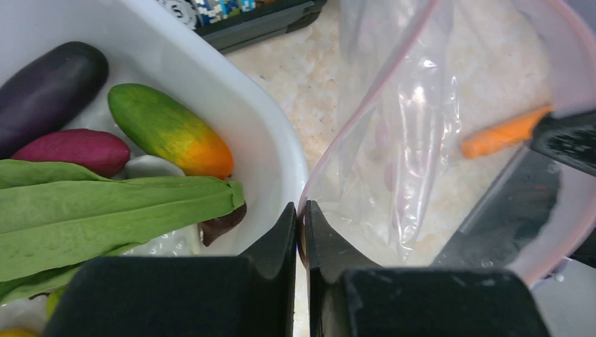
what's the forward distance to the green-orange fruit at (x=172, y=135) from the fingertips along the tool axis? About 0.104 m along the axis.
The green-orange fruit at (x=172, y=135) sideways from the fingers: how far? About 0.110 m left.
